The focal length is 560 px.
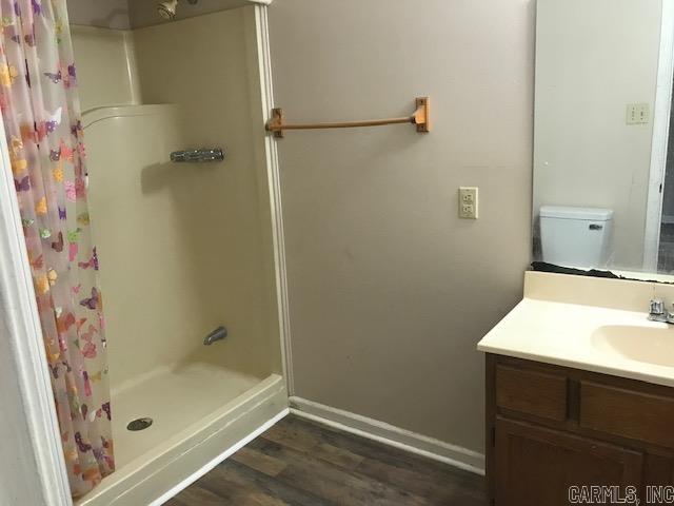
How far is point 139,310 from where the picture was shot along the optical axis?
112 inches

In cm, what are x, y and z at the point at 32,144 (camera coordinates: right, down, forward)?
(-89, -32, 163)

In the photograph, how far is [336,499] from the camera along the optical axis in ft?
6.81

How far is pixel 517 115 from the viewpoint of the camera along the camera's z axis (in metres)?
1.85

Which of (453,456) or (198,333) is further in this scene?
(198,333)

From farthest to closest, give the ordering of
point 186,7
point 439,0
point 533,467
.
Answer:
point 186,7, point 439,0, point 533,467

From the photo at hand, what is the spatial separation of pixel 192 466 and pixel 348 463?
63cm

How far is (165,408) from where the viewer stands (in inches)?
104

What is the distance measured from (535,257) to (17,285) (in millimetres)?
1549

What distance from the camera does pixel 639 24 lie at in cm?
162

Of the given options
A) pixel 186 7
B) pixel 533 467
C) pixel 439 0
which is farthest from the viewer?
pixel 186 7

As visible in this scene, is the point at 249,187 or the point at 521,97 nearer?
the point at 521,97

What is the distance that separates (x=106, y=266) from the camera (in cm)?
271

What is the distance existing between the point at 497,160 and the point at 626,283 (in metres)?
0.57

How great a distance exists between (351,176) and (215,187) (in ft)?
2.66

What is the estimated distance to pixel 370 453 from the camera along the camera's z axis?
2344 mm

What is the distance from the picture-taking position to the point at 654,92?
1629 millimetres

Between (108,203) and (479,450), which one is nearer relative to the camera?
(479,450)

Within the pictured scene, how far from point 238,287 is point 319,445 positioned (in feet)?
2.86

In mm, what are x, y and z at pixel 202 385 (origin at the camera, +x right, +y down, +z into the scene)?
(-677, 666, 2814)

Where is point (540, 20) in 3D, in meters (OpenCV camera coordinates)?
(0.64, -0.73, 1.75)

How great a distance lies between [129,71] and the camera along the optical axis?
2.86 meters

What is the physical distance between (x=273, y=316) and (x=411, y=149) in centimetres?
107
